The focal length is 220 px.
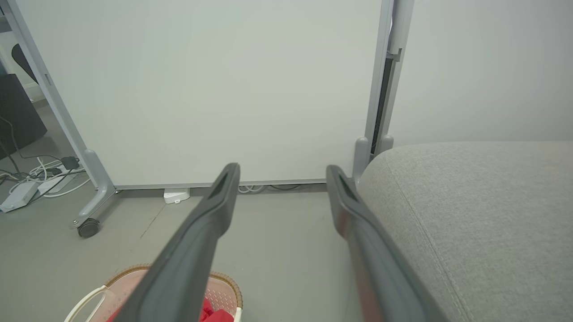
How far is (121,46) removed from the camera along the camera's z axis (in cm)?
57.6

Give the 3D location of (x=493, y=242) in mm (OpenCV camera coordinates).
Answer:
(228, 91, 225)

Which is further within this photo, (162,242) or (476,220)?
(162,242)

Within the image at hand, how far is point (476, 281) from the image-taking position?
202 mm

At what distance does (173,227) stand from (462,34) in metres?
1.032

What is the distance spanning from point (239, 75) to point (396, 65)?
43.4cm

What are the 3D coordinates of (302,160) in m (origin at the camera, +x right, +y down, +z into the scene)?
(0.063, 0.003, 0.757)

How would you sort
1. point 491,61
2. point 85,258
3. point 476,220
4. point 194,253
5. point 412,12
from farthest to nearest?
point 85,258, point 491,61, point 412,12, point 476,220, point 194,253

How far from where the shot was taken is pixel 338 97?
0.640 metres

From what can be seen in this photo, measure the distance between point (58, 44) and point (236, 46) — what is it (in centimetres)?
50.4

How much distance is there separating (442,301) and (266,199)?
673 mm

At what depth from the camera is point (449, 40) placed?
55.2 centimetres

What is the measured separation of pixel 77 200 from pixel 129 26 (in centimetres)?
78.8

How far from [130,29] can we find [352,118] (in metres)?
0.662

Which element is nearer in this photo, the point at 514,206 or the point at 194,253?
the point at 194,253

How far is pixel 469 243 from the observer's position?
0.764ft

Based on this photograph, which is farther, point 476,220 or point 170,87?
point 170,87

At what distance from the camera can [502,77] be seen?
591 millimetres

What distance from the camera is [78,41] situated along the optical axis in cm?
57.0

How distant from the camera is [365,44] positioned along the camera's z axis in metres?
0.565

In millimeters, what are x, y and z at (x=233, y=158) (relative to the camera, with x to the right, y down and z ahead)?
(-173, -5, 754)

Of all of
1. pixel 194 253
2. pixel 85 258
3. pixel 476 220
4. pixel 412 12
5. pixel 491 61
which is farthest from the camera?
pixel 85 258

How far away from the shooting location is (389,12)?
1.724 ft
